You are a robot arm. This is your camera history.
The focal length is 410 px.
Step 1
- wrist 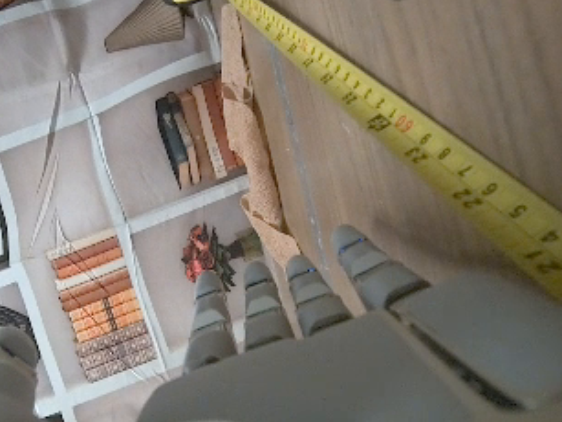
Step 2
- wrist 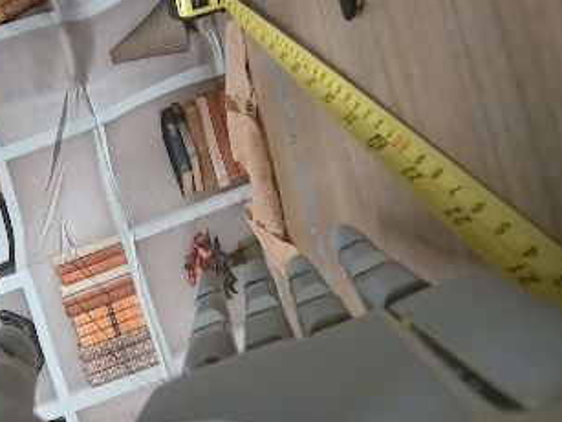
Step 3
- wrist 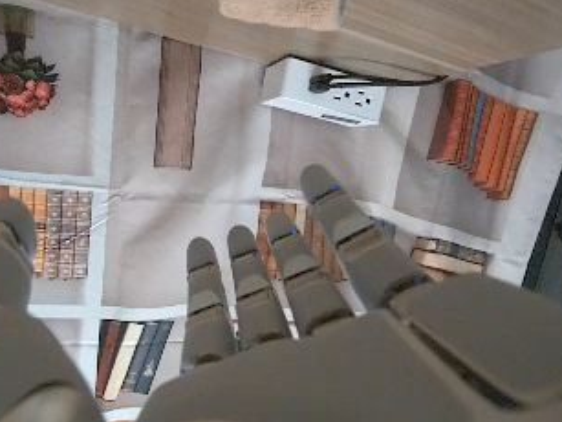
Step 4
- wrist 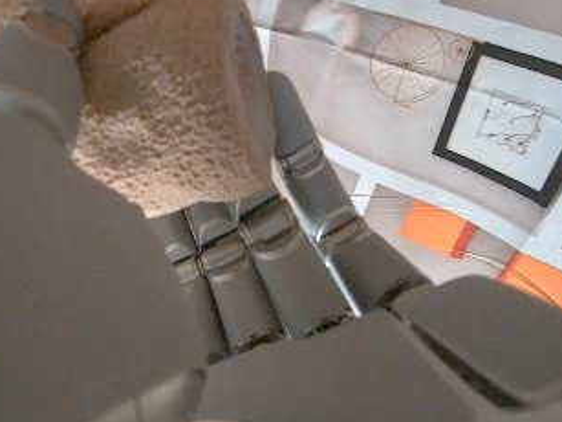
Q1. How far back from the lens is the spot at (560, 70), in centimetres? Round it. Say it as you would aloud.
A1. thirty-nine centimetres

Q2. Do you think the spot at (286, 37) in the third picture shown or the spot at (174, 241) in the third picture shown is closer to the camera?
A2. the spot at (286, 37) in the third picture shown

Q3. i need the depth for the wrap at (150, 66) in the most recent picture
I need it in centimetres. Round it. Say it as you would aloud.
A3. ten centimetres

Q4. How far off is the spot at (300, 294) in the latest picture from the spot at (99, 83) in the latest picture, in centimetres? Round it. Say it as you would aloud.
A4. eight centimetres

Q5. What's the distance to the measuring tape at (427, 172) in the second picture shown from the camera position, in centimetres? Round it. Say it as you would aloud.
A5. sixteen centimetres

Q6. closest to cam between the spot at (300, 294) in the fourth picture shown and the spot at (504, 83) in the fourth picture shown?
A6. the spot at (300, 294) in the fourth picture shown

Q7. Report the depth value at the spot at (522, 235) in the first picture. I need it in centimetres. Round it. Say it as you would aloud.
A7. eleven centimetres

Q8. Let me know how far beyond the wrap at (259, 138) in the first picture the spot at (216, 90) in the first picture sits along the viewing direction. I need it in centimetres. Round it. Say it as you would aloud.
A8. sixteen centimetres

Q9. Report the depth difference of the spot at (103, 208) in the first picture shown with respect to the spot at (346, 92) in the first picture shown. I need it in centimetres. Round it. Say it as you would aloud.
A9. thirty-six centimetres

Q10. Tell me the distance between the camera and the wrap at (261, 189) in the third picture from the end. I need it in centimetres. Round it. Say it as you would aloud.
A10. forty-four centimetres

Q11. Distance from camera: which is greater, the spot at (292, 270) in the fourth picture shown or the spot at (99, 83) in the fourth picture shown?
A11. the spot at (292, 270) in the fourth picture shown

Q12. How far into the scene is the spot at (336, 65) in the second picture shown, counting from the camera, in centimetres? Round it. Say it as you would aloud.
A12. twenty-three centimetres

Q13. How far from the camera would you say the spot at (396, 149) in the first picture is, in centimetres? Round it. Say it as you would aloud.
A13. fifteen centimetres

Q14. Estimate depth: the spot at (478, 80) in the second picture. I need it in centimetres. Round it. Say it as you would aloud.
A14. thirteen centimetres

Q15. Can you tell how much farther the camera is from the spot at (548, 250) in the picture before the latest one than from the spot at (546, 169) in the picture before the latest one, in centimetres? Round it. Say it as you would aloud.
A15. ninety-two centimetres

